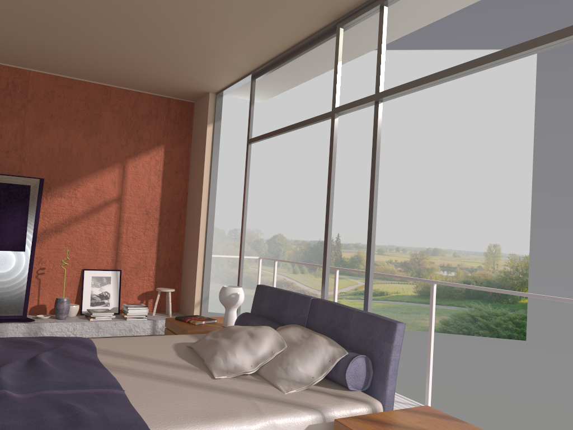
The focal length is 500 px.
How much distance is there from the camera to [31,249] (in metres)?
5.46

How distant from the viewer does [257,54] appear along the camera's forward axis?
16.2 ft

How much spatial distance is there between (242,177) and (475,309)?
12.1 metres

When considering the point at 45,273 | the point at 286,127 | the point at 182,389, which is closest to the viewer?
the point at 182,389

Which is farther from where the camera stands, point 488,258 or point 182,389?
point 488,258

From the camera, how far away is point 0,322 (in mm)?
5242

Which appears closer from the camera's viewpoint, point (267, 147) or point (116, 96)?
point (116, 96)

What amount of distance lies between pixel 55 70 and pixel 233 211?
1797 cm

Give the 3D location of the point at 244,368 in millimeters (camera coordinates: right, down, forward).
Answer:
(-235, 854, 2757)

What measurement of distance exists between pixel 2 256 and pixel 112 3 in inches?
118

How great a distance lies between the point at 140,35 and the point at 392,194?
18923 millimetres

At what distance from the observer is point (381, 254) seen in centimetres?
2245

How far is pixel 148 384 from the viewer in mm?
2492

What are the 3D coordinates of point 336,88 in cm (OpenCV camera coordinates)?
(40, -103, 402)

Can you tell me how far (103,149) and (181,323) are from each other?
303 centimetres

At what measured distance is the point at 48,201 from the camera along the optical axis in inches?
234

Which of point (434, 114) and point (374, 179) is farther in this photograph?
point (434, 114)

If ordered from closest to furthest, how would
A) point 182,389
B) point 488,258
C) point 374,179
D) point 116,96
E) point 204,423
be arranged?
point 204,423 < point 182,389 < point 374,179 < point 116,96 < point 488,258

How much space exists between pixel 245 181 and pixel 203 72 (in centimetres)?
132

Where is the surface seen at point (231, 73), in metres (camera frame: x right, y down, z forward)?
(-0.62, -1.59, 5.56)

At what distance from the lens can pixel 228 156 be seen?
24.0 metres

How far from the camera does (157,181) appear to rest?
6.59 metres

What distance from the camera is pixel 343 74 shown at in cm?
2324
